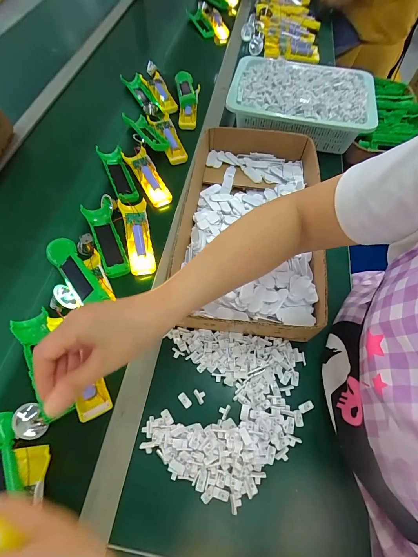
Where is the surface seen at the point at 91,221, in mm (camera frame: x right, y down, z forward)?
(-217, -106, 517)

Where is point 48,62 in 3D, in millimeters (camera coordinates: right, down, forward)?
(-717, -965, 1246)

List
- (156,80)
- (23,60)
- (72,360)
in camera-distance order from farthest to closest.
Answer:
(23,60) > (156,80) > (72,360)

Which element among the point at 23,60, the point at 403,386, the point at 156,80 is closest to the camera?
the point at 403,386

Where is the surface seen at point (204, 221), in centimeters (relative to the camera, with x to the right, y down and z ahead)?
(-0.9, -10.2, 49.7)

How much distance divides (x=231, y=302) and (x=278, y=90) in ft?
1.47

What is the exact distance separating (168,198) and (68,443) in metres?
0.50

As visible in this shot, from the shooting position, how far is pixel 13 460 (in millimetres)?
332

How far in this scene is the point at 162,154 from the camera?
23.43 inches

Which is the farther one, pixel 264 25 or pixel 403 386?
pixel 264 25

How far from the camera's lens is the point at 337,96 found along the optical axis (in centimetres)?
57.8

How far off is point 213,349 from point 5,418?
28.2 centimetres

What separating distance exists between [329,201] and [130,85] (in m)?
0.62

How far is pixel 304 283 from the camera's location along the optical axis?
430mm

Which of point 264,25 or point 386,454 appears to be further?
point 264,25

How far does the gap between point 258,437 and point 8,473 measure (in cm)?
29.8

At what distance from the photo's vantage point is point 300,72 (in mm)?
581

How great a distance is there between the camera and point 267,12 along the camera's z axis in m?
0.70

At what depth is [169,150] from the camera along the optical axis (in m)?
0.59

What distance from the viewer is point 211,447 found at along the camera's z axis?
34.9 centimetres

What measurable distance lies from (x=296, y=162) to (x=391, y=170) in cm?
35.7

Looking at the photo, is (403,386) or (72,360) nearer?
(403,386)

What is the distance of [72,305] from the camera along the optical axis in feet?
1.44
